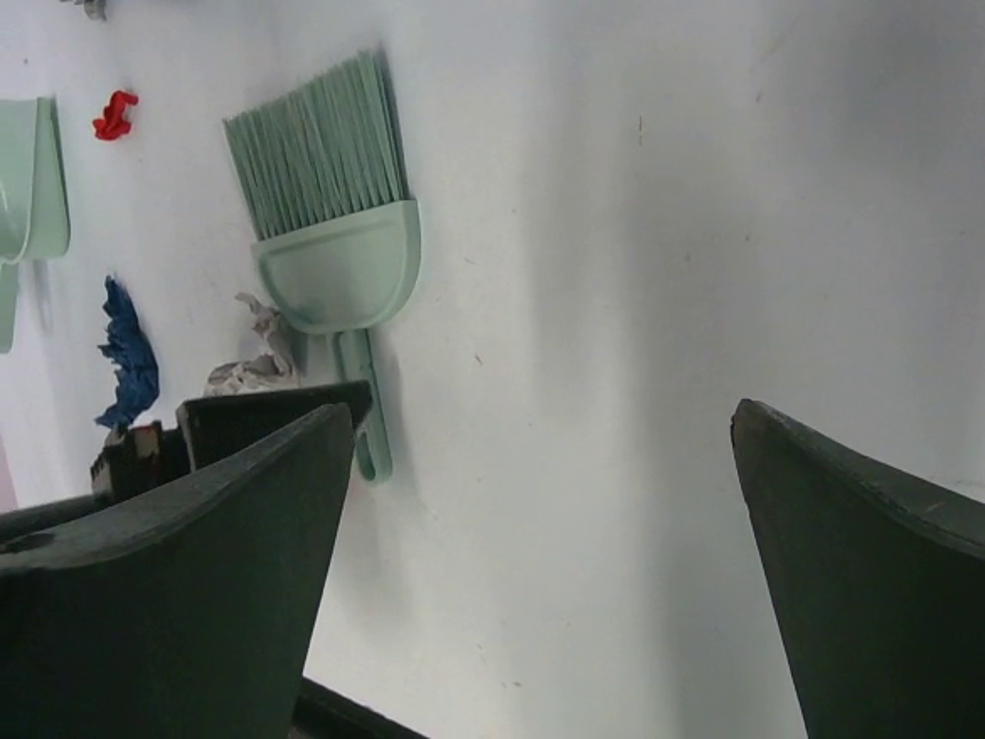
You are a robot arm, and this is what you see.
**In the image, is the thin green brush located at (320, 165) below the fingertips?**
no

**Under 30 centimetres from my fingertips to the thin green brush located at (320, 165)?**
yes

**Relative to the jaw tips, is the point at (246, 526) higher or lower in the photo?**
lower

